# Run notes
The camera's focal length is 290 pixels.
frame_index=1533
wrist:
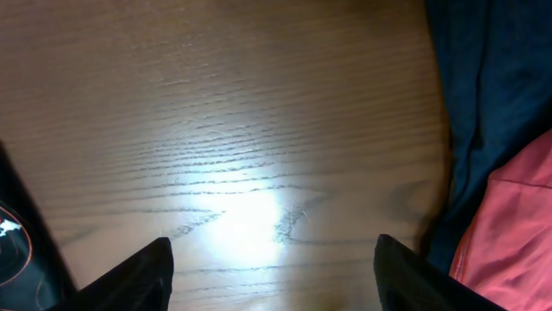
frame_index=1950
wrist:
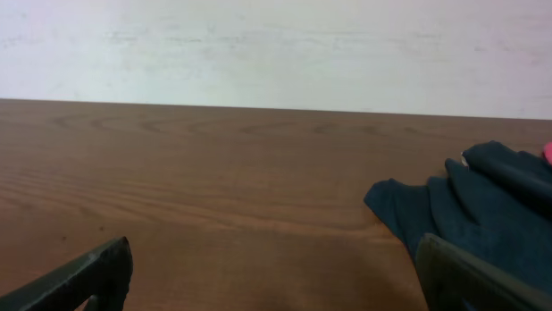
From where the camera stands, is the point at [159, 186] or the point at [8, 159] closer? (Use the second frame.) The point at [159, 186].
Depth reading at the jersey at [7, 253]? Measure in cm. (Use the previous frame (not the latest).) About 22.5 cm.
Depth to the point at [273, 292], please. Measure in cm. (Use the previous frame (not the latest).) About 26.9 cm.
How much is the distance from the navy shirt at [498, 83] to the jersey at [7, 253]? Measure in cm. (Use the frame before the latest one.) About 37.4 cm.
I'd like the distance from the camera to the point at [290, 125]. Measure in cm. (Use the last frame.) About 54.3 cm.
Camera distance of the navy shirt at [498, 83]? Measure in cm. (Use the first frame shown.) About 17.9 cm.
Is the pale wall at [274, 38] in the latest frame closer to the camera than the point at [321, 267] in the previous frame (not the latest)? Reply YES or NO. NO.
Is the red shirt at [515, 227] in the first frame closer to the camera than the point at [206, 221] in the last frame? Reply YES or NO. YES.
